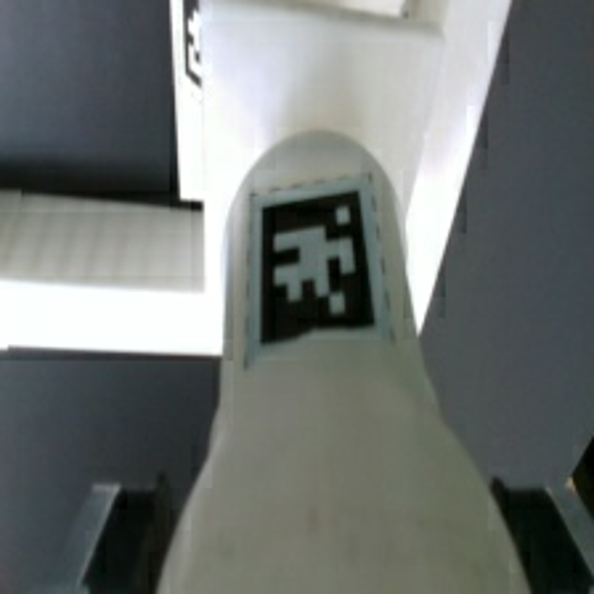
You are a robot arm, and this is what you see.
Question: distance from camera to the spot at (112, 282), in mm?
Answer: Approximately 162 mm.

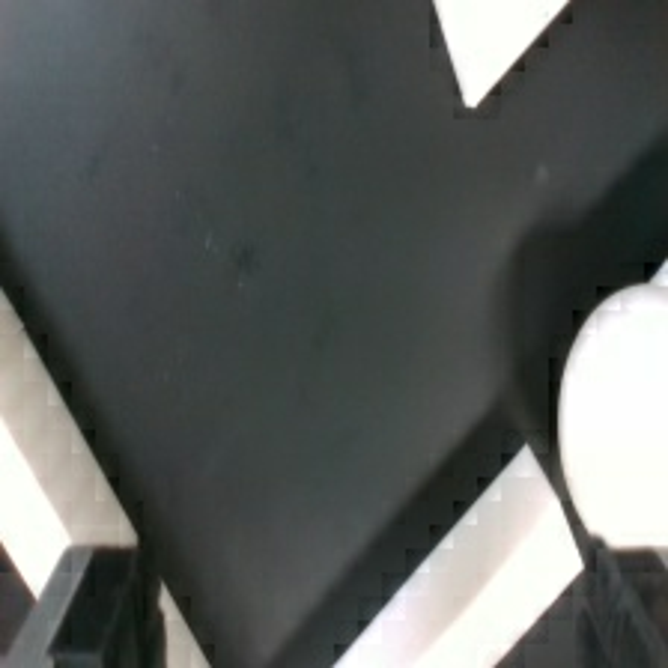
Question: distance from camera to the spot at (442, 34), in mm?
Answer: Approximately 183 mm.

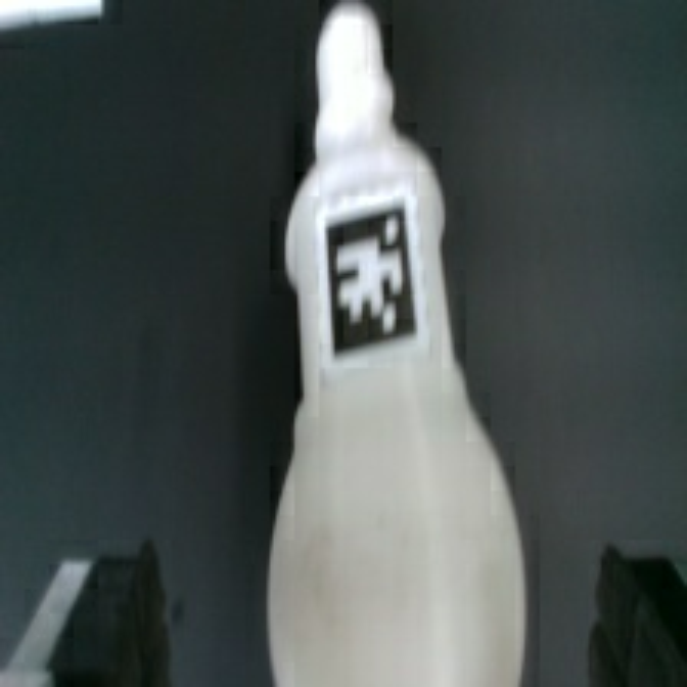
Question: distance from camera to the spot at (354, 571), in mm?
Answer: Approximately 92 mm.

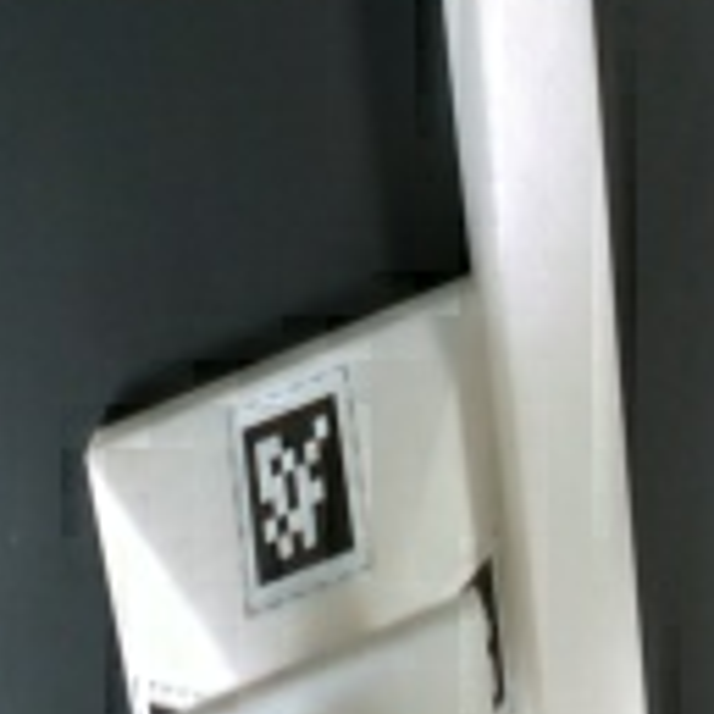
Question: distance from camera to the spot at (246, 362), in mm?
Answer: Approximately 191 mm.

